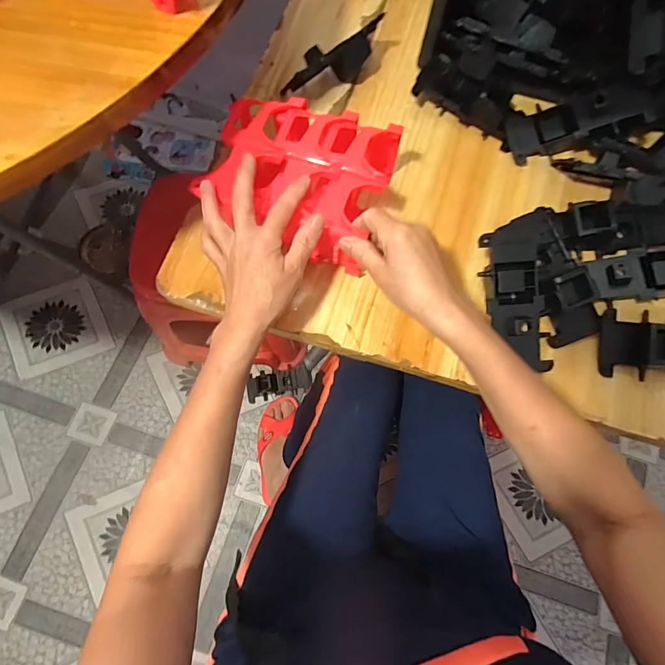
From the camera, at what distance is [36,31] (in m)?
0.319

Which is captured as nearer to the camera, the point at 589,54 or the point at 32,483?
the point at 589,54

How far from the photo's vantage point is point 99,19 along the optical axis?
0.326 m

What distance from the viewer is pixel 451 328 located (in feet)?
1.095

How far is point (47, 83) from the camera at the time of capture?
0.993 feet

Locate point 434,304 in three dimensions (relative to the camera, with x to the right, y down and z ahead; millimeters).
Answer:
(85, -23, 336)

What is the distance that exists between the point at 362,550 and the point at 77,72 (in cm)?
53.0

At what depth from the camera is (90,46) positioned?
12.53 inches

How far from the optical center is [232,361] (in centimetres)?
34.6

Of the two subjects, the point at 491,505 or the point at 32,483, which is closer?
the point at 491,505

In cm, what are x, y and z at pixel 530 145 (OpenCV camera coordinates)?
(24.4, -23.0, 50.0)

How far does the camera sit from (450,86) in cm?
51.7

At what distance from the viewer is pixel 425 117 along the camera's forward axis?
532 millimetres

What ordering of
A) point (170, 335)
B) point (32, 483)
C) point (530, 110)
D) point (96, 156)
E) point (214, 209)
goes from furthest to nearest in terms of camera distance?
point (96, 156) > point (32, 483) > point (170, 335) > point (530, 110) > point (214, 209)

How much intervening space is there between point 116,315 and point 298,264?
31.57 inches

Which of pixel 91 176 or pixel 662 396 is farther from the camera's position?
pixel 91 176

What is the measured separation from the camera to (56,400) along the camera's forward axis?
0.919 metres

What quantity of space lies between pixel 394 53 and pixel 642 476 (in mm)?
1017

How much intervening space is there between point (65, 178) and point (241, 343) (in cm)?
108.9

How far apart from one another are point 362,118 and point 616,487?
1.588 feet

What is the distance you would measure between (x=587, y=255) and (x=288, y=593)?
0.503 m

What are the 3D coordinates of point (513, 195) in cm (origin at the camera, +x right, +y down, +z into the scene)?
(22.2, -16.7, 49.7)

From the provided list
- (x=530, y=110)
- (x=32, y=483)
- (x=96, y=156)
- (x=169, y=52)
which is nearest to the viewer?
(x=169, y=52)
